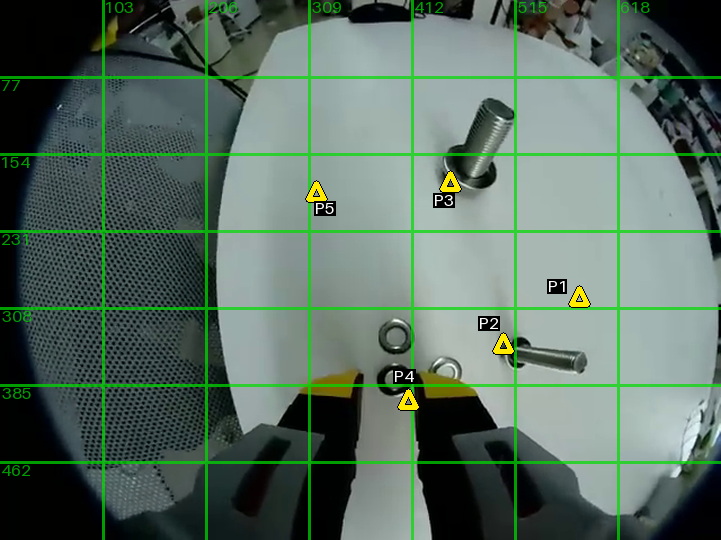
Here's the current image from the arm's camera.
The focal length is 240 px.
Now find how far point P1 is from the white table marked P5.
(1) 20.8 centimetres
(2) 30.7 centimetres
1
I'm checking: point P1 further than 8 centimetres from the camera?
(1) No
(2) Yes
2
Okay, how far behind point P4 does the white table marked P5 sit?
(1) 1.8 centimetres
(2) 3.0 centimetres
2
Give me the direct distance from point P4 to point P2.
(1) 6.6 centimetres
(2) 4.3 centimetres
1
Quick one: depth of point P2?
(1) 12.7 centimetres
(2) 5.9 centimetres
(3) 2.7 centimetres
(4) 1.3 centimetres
1
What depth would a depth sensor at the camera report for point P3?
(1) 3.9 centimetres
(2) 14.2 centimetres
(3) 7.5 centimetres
2
